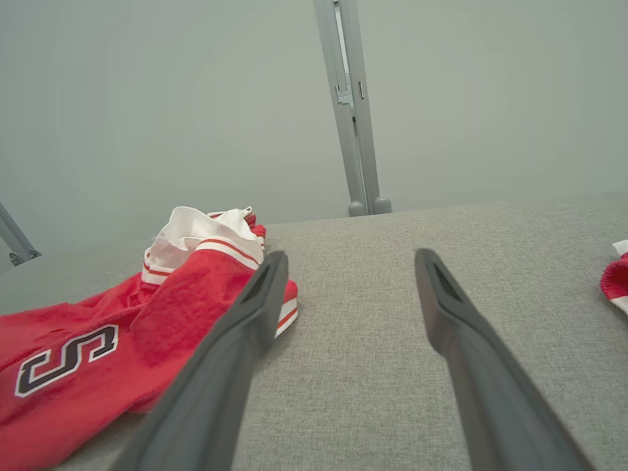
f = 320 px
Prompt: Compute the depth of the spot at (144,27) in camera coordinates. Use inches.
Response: Around 23.2 inches.

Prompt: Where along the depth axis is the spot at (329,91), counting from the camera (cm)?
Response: 59.2 centimetres.

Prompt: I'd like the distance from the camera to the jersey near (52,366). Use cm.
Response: Roughly 22.5 centimetres from the viewpoint.

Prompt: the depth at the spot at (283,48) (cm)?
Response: Approximately 56.9 centimetres.

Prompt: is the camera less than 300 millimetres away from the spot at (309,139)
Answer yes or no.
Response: No.

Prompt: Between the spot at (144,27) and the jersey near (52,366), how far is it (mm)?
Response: Close to 603 millimetres.

